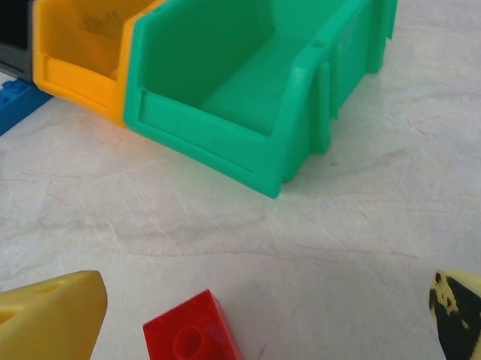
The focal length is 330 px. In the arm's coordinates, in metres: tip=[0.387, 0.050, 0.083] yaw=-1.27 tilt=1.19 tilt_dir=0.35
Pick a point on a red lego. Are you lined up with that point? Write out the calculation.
Red lego: at (191, 333)
Spot straight below the gripper: (290, 347)
Offset right in the image ≈ -0.040 m
Offset up in the image ≈ 0.003 m
Image right, in the arm's axes = (cos(yaw), sin(yaw)) = (cos(-1.27), sin(-1.27)) = (0.296, -0.955)
Image up, in the arm's axes = (-sin(yaw), cos(yaw)) = (0.955, 0.296)
Move = offset right × image right + offset up × image up = -0.040 × (0.296, -0.955) + 0.003 × (0.955, 0.296) = (-0.009, 0.039) m
Goal = tip + move = (0.387, 0.050) + (-0.009, 0.039) = (0.378, 0.089) m
Distance to move = √((-0.009)² + 0.039²) = 0.040 m
Lined up (within 0.02 m)? 0.040 ≥ 0.02, so no
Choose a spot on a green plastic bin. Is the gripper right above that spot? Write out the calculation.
Green plastic bin: at (246, 63)
Spot straight below the gripper: (290, 347)
Offset right in the image ≈ -0.023 m
Offset up in the image ≈ 0.220 m
Image right, in the arm's axes = (cos(yaw), sin(yaw)) = (cos(-1.27), sin(-1.27)) = (0.296, -0.955)
Image up, in the arm's axes = (-sin(yaw), cos(yaw)) = (0.955, 0.296)
Move = offset right × image right + offset up × image up = -0.023 × (0.296, -0.955) + 0.220 × (0.955, 0.296) = (0.203, 0.087) m
Goal = tip + move = (0.387, 0.050) + (0.203, 0.087) = (0.590, 0.137) m
Distance to move = √(0.203² + 0.087²) = 0.221 m
Lined up (within 0.02 m)? 0.221 ≥ 0.02, so no
